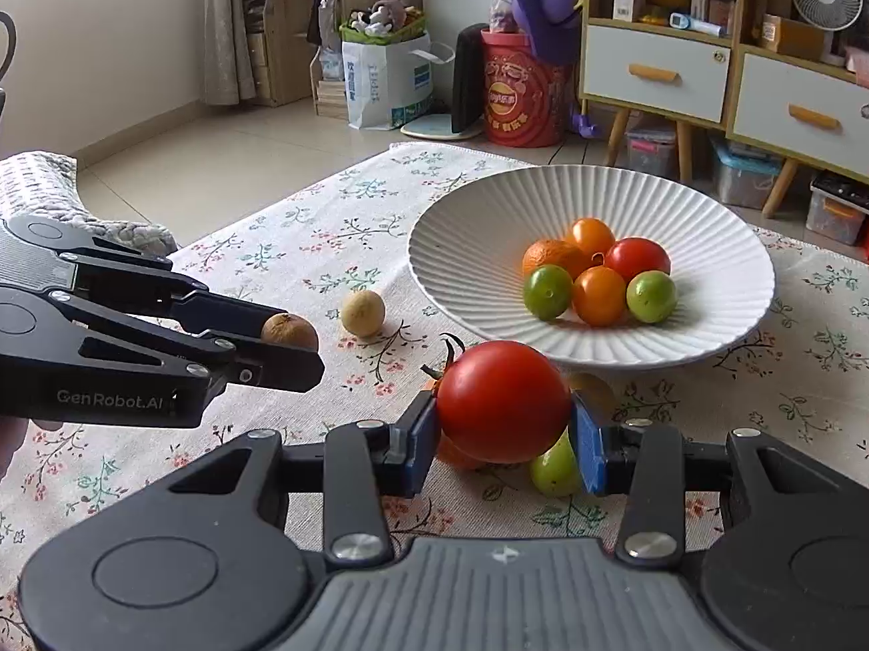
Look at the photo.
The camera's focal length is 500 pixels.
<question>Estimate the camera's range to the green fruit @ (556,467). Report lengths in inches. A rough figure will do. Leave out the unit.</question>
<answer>7</answer>
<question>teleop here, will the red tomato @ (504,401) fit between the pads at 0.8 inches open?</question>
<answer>No</answer>
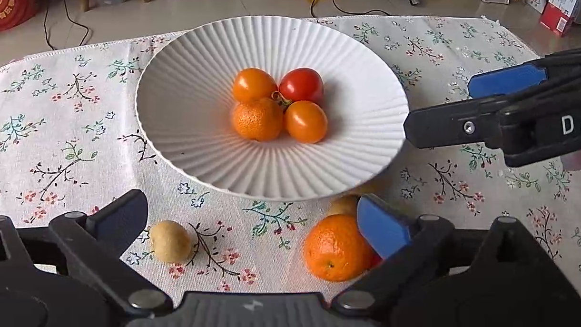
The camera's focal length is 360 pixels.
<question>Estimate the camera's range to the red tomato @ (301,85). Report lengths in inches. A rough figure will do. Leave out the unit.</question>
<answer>11</answer>
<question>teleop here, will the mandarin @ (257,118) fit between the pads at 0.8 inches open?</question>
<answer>No</answer>
